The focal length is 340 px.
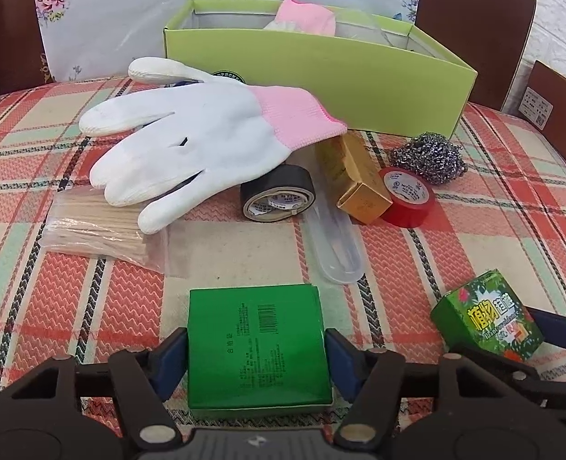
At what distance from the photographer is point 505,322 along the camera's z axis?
0.164m

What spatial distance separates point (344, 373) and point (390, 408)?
43 millimetres

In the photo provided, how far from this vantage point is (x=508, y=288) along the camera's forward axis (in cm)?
18.3

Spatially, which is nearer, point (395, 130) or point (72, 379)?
point (72, 379)

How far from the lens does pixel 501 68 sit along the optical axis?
41.2 cm

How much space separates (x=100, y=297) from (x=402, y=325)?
0.169 metres

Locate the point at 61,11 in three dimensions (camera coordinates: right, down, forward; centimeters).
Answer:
(-26.5, -28.1, 29.0)

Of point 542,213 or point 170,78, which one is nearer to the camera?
point 170,78

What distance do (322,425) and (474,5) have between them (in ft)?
1.707

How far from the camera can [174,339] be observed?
12.4cm

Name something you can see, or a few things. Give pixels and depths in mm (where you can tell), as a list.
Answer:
- steel scourer (428, 158): 244 mm
- open lime-green box (321, 67): 257 mm
- gold box (353, 177): 206 mm
- plain green box (259, 350): 133 mm
- clear case (335, 240)

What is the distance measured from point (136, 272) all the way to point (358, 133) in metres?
0.233

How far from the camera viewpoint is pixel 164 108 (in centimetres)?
19.1

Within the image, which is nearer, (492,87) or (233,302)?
(233,302)

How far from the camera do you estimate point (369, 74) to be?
0.863 ft

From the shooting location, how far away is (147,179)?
18.1cm

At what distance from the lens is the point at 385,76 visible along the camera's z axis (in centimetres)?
26.4

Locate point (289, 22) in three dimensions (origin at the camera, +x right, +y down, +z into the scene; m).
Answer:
(0.011, -0.218, 0.310)
